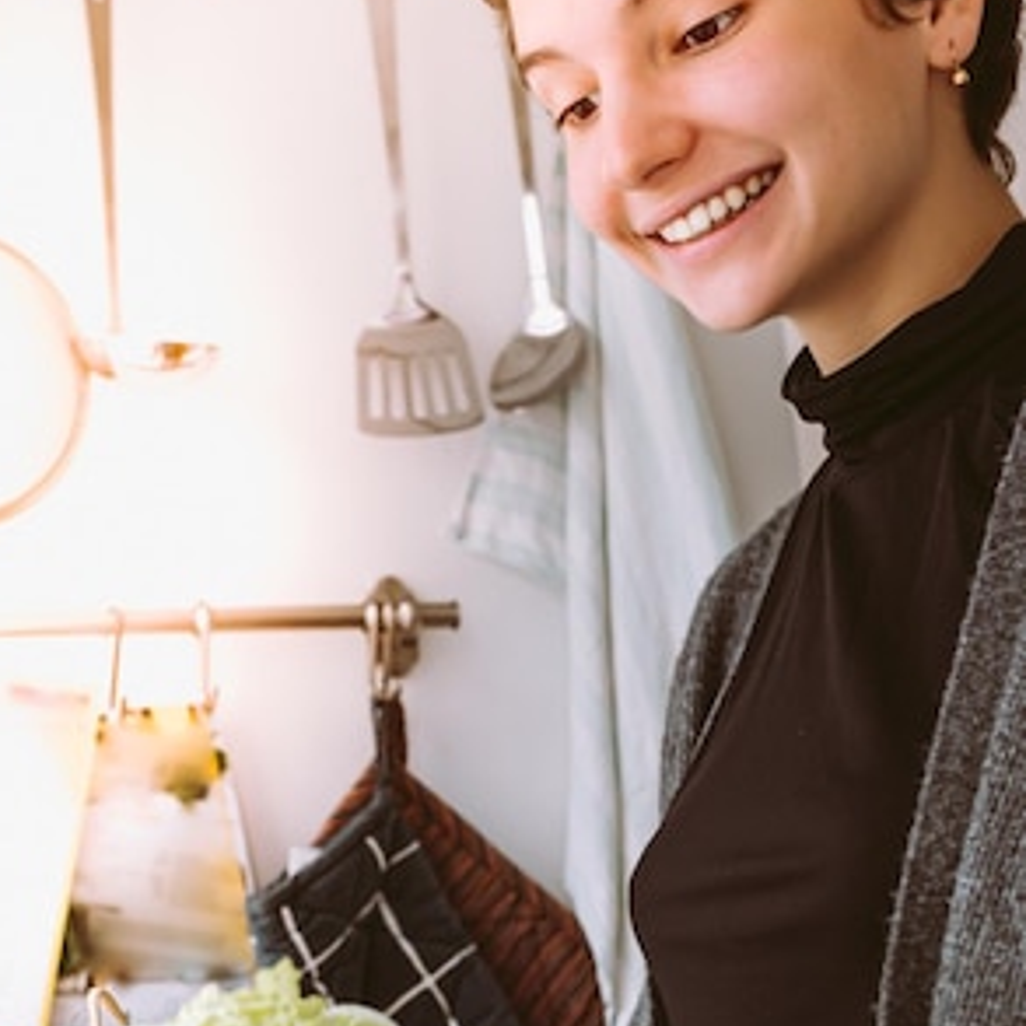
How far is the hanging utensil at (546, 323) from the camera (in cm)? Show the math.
Opposite edges: (509, 36), (493, 407)
Real size ~ 33.2 cm
Size in the image = sqrt((509 - 493)**2 + (407 - 36)**2) = 371 px
Focal length ~ 2270 px
Depth = focal length * real size / size in the image = 2270 * 33.2 / 371 = 203.1 cm
